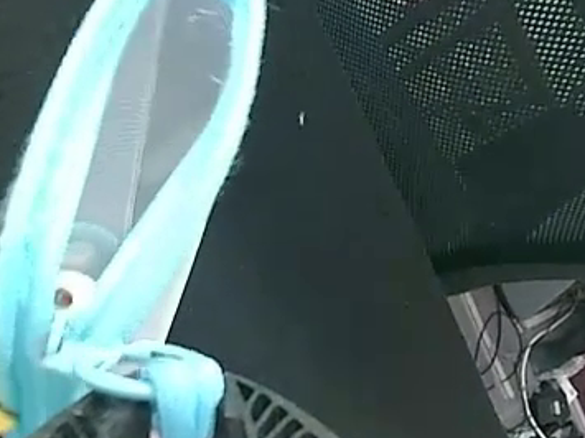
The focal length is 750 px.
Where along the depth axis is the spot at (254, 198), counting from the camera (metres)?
0.427 metres.
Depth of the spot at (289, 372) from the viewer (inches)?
15.7 inches.
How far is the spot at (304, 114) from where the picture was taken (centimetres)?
47.5 centimetres.
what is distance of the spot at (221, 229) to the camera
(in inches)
15.9 inches.
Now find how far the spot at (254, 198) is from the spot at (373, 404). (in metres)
0.136 metres.
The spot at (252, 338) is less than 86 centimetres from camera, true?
Yes.
